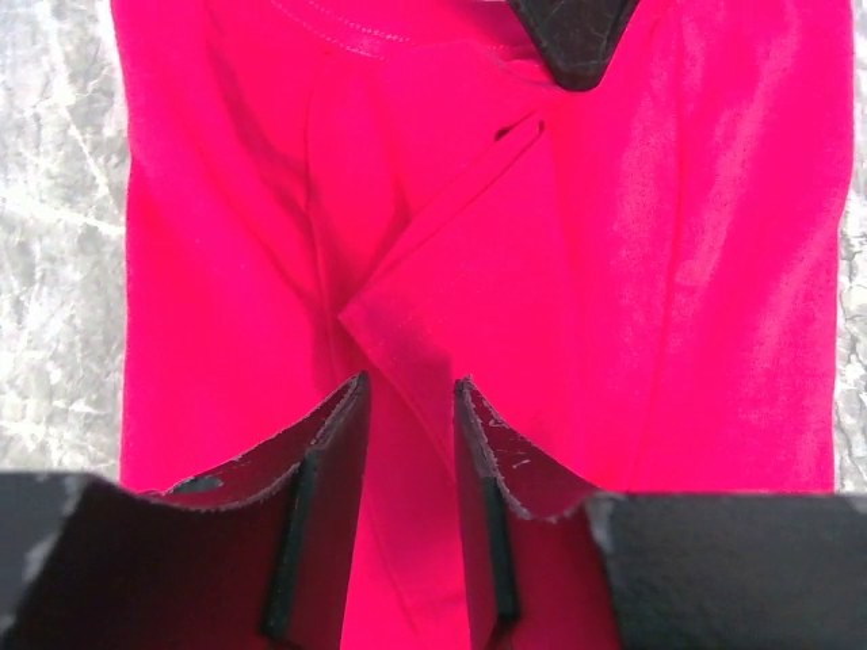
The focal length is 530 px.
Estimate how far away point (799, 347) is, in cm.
17.3
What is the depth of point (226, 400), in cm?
17.3
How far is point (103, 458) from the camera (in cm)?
17.9
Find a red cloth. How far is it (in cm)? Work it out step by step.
Location: (369, 186)
Opposite edges: (129, 325), (833, 325)
Span in the image = 833 - 129 = 704 px
Real span ~ 23.5 cm
Depth = focal length * real span / span in the image = 530 * 23.5 / 704 = 17.7 cm
